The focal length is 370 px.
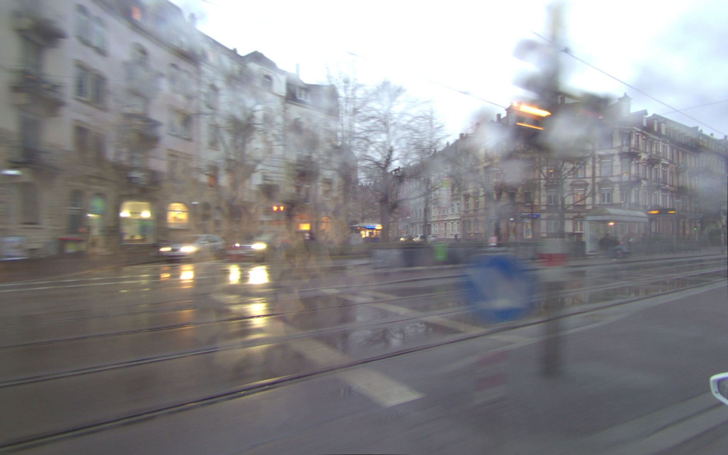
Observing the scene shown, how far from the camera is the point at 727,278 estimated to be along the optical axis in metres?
10.6

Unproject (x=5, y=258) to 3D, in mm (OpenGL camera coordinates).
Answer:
(-13823, -1032, -14297)

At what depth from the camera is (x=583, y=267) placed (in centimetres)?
338

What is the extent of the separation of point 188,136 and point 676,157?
7241 centimetres

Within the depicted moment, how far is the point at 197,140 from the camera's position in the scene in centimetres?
3156

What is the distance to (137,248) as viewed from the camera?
25.9 metres

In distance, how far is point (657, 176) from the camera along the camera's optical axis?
56.6 meters

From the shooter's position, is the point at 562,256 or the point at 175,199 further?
the point at 175,199

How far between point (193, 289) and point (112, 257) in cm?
1312

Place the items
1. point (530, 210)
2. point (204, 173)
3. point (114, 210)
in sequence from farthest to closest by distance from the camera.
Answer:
point (204, 173) → point (114, 210) → point (530, 210)

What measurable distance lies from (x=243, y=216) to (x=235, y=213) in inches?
33.0

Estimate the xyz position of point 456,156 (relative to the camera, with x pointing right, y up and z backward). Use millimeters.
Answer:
(6949, 5470, -28792)

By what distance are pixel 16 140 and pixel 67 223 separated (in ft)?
16.2

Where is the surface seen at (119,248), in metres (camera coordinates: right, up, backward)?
(-13.47, -0.98, -20.35)

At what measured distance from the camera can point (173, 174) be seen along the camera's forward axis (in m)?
29.5

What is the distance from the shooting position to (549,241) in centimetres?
327

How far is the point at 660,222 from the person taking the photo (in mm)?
57170

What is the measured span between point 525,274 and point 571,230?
0.91 metres

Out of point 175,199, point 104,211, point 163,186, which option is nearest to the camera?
point 104,211

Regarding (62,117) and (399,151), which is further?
(399,151)

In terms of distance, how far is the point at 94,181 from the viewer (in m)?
22.8

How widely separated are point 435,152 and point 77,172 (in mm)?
22999

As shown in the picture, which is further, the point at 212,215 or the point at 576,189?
the point at 576,189
